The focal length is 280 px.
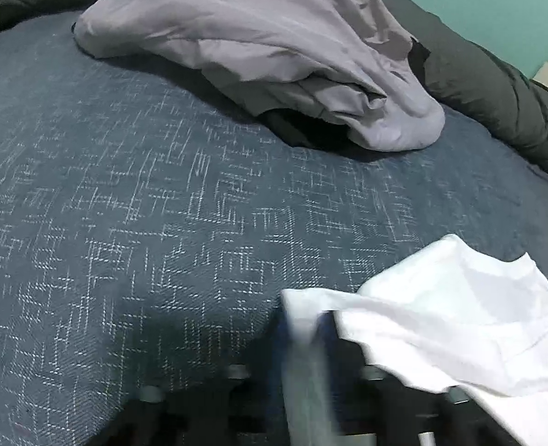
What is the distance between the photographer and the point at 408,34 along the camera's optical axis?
14.38 inches

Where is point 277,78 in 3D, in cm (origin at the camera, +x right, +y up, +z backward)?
(0.0, 9.8, -17.7)

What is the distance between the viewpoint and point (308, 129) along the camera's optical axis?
0.742 feet

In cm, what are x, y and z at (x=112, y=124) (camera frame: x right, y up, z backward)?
(-11.4, 6.9, -16.7)

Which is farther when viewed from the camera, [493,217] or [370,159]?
[493,217]

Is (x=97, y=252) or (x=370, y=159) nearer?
(x=97, y=252)

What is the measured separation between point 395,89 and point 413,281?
22.4 centimetres

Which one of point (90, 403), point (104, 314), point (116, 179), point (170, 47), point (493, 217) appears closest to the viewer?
point (90, 403)

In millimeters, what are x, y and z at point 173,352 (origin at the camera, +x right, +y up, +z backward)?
(-43, -53, -105)

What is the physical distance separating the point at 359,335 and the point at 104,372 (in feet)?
0.37

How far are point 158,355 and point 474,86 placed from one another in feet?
2.31

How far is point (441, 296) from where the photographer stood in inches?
6.50

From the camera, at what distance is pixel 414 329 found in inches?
5.31

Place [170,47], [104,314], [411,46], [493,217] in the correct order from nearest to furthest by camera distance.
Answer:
[104,314] < [170,47] < [493,217] < [411,46]

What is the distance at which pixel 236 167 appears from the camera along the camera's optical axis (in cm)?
17.9

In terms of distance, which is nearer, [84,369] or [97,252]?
[84,369]

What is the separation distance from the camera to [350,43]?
9.04 inches

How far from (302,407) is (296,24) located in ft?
0.85

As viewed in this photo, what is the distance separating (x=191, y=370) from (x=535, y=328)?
1.046 feet

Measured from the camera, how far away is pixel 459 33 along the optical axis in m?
0.63

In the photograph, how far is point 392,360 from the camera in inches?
4.70

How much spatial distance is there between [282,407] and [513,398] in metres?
0.19

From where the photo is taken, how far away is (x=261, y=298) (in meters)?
0.13
